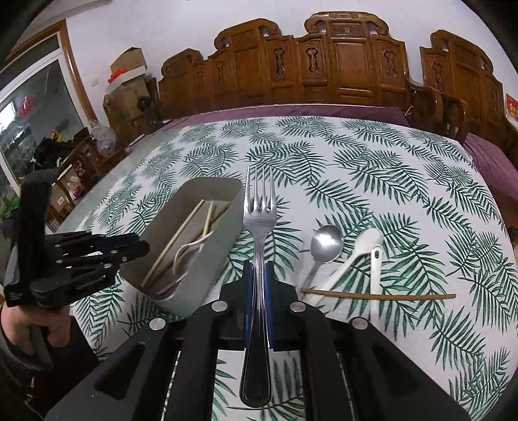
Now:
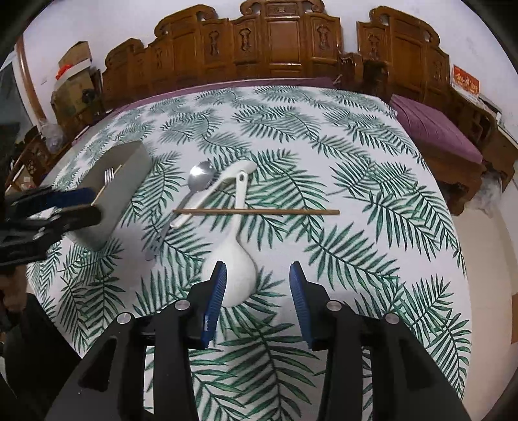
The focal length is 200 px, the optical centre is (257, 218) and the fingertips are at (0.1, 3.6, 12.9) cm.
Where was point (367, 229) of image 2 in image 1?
[471, 311]
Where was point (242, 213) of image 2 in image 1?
[379, 299]
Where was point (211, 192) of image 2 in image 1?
[345, 269]
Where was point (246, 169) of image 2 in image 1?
[380, 242]
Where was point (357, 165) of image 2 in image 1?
[464, 238]
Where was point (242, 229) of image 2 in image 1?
[380, 317]
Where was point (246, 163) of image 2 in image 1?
[377, 233]
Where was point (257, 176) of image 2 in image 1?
[386, 250]
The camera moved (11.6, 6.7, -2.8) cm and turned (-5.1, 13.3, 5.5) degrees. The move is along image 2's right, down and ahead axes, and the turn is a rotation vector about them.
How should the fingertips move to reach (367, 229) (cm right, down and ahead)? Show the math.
Same point in image 1: (471, 311)
Lens distortion: too large to triangulate
Estimated depth ~ 21.0 cm
Right of the camera ~ 13.0 cm
Down from the camera ~ 1.3 cm
From the fingertips = (right, down, depth) - fingertips = (13.0, 1.3, 21.0) - (0.1, 3.6, 12.9) = (12.9, -2.3, 8.1) cm
Between the fingers? no
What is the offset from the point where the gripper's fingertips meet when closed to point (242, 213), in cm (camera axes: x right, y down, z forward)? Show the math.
Same point in image 1: (379, 299)
Lens distortion: too large to triangulate
Estimated depth ~ 24.2 cm
Right of the camera = (x - centre x) * depth / focal length = (242 - 257) * 24.2 / 200 = -1.8 cm
Down from the camera = (y - centre y) * depth / focal length = (213 - 218) * 24.2 / 200 = -0.6 cm
From the fingertips = (right, down, depth) - fingertips = (-1.8, -0.6, 24.2) - (0.1, 3.6, 12.9) = (-1.9, -4.2, 11.3) cm
Between the fingers? no
